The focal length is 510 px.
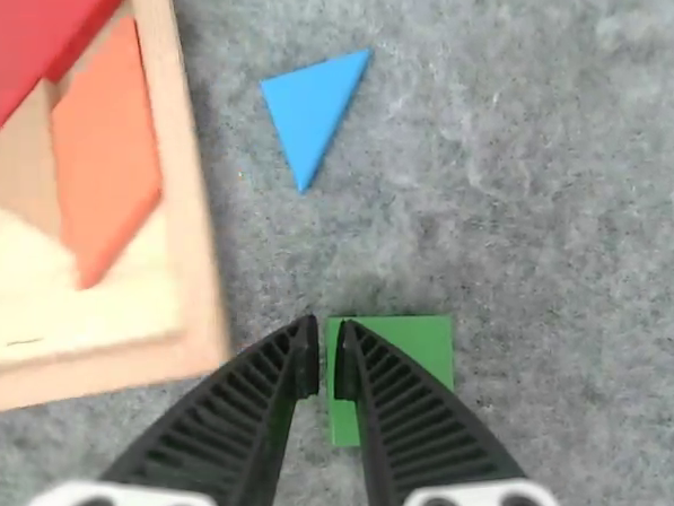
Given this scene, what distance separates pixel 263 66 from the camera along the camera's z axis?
0.515ft

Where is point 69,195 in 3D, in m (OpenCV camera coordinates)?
(-0.074, -0.016, 0.143)

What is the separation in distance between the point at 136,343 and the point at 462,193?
10.6 cm

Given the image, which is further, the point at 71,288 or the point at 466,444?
the point at 71,288

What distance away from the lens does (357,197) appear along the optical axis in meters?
0.157

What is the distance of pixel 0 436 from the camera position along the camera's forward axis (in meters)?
0.142

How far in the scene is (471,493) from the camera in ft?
0.249

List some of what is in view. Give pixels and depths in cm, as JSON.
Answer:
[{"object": "blue triangle", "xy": [313, 102], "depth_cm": 15.3}, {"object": "green square", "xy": [425, 341], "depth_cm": 14.5}]

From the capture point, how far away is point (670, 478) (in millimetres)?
161

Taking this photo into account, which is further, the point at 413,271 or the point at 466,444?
the point at 413,271

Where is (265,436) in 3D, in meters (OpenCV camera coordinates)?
(-0.013, 0.033, 0.092)

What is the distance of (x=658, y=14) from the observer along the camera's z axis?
0.554 feet

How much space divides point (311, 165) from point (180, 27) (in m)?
0.059

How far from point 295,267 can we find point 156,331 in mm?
43

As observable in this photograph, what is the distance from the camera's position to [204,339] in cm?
14.3

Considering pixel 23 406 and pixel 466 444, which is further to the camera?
pixel 23 406

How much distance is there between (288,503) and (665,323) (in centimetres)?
12.9

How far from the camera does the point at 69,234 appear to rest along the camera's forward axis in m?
0.143
